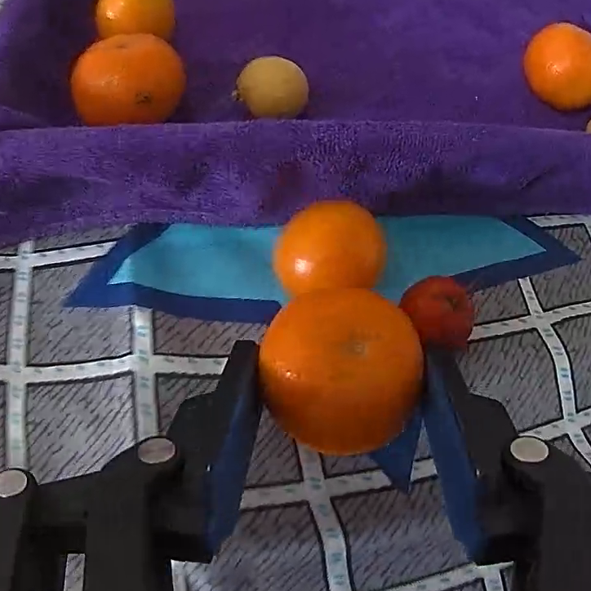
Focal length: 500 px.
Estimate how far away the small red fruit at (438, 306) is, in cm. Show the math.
Actual size ≈ 2.3 cm
Opposite edges: (423, 280), (463, 348)
Apparent size = √((463 - 423)² + (348 - 280)²) = 79 px
Distance = focal length · actual size / apparent size = 500 · 2.3 / 79 = 14.6 cm
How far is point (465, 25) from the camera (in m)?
0.246
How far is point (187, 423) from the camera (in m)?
0.084
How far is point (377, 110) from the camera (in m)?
0.197
